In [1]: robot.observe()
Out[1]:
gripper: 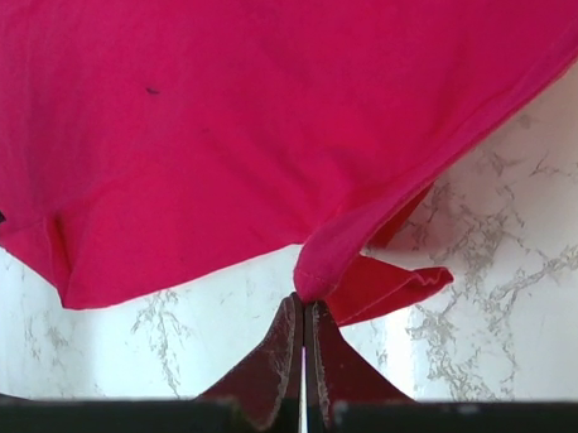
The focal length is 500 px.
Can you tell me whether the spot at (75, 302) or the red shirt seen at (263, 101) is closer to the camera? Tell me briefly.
Looks like the red shirt seen at (263, 101).
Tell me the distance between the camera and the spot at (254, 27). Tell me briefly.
Maybe 38.0 centimeters.
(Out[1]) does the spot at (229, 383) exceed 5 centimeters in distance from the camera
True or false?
True
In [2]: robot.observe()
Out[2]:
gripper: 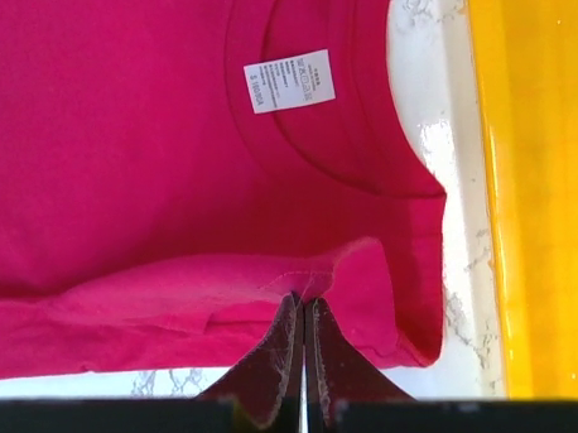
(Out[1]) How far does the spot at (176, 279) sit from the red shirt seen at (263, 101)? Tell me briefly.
roughly 17.1 centimeters
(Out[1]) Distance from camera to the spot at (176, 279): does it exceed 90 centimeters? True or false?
False
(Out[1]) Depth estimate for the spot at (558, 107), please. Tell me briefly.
It's 27.5 centimeters away.
